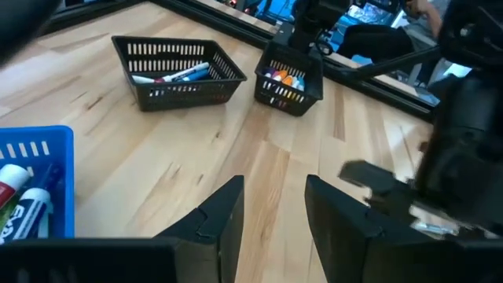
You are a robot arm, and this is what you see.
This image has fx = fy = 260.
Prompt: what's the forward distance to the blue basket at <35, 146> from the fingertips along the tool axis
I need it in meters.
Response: 0.096 meters

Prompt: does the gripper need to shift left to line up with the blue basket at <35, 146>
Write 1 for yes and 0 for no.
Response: 1

